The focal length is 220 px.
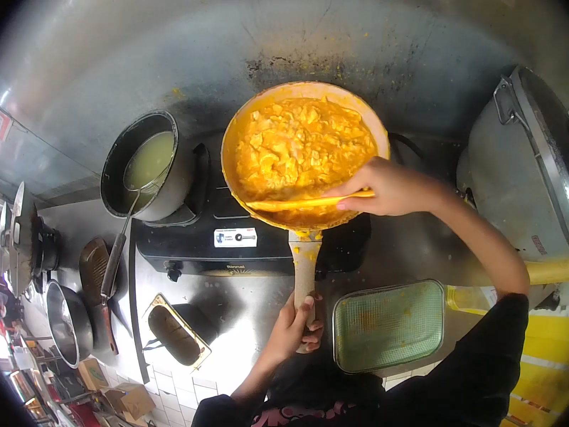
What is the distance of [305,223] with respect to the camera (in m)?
0.368

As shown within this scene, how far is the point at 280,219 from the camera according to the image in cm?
37.4

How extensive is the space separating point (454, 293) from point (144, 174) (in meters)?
0.837

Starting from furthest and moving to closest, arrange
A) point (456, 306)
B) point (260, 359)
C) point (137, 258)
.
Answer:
point (137, 258) → point (456, 306) → point (260, 359)

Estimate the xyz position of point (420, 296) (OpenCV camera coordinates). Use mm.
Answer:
(353, 220, 462)

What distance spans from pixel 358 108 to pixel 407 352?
23.28 inches

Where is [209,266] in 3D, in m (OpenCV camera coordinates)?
(-0.177, 0.124, 0.484)

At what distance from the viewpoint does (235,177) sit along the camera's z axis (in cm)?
38.6

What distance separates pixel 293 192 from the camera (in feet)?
1.245

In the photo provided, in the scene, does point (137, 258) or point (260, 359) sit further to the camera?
point (137, 258)

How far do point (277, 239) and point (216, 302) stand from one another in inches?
10.29

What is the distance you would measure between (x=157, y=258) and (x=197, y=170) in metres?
0.245

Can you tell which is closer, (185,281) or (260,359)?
(260,359)

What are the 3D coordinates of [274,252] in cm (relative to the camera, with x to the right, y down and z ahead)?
(-2.1, 7.9, 44.4)

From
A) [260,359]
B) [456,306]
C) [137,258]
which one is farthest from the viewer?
[137,258]

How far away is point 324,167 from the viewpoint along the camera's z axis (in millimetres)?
380

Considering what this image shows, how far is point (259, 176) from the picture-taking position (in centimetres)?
39.3

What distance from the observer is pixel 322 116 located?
405 millimetres

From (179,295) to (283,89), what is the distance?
0.595m

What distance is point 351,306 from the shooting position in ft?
1.599

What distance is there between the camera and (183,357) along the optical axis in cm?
36.8

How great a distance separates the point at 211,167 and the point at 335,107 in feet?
1.043
